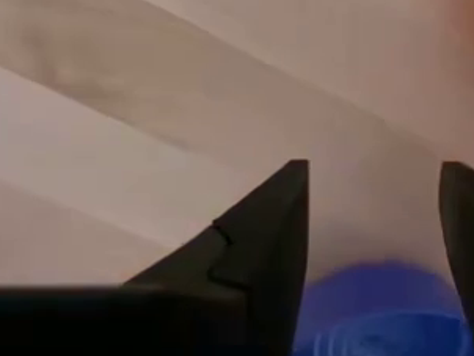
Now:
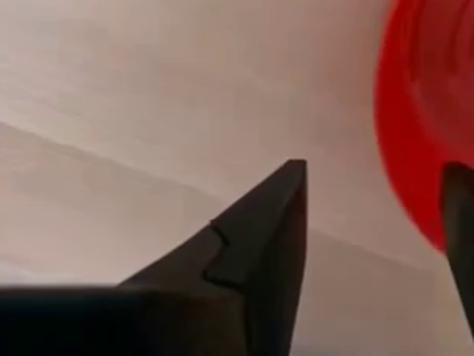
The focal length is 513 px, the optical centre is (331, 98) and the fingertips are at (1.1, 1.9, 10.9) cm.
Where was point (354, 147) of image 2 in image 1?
[465, 66]
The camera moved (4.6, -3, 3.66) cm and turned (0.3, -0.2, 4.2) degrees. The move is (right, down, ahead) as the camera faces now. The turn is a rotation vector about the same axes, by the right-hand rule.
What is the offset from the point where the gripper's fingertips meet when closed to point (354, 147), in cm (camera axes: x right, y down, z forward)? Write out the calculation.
In image 1: (465, 66)
Lens distortion: small
Without the rotation = (465, 66) rotated by (-0.3, 0.2, -4.2) degrees = (464, 59)
Shift in x = 464 - 354 = 110 px
Pixels from centre = 464 - 331 = 133 px
Depth = (focal length * move right - pixels from centre * move ahead) / shift = (513 * 4.6 - 133 * 3.66) / 110 = (2359.8 - 486.78) / 110 = 1873.02 / 110 = 17.0 cm
Right of the camera = (x - centre x) * depth / focal length = (354 - 331) * 17.0 / 513 = 0.8 cm
Down from the camera = (y - centre y) * depth / focal length = (147 - 98) * 17.0 / 513 = 1.6 cm
Offset = (right, down, depth) - fingertips = (0.8, 1.6, 17.0) - (1.1, 1.9, 10.9) = (-0.3, -0.3, 6.1) cm
Would the fingertips close on that exact spot? no
